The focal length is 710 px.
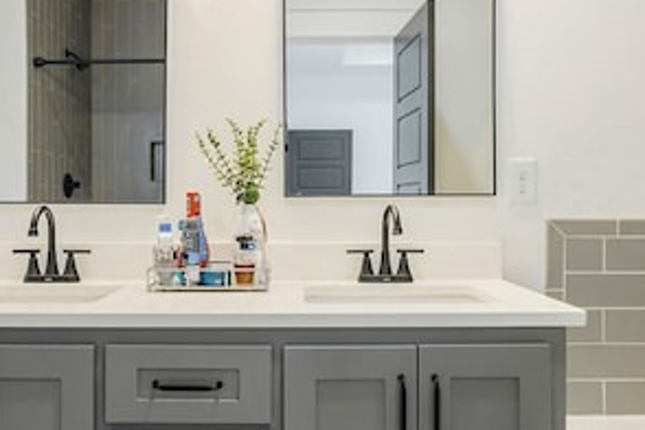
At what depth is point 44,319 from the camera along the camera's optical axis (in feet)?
4.63

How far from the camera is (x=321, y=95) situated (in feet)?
6.56

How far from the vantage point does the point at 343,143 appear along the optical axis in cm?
201

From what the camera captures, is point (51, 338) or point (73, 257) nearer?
point (51, 338)

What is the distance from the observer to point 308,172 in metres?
2.01

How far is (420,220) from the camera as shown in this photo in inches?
79.4

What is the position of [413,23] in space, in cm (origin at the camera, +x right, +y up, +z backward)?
(26, 54, -200)

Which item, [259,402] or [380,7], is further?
[380,7]

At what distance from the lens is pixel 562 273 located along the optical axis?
6.55 ft

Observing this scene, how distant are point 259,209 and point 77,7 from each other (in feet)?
2.54

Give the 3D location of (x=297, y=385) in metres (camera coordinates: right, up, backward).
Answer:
(-0.05, -0.34, -1.43)

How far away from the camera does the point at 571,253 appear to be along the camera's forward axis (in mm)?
1998

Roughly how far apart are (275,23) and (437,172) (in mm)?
623

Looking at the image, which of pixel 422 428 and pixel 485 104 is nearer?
pixel 422 428

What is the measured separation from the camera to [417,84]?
200 centimetres

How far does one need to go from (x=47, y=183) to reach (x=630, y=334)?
169 centimetres

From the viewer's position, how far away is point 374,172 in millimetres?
2011

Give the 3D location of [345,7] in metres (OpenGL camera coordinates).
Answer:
(0.06, 0.59, -2.00)

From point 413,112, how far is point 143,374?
104 centimetres

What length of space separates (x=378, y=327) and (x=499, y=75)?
3.07 feet

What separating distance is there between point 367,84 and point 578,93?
596 millimetres
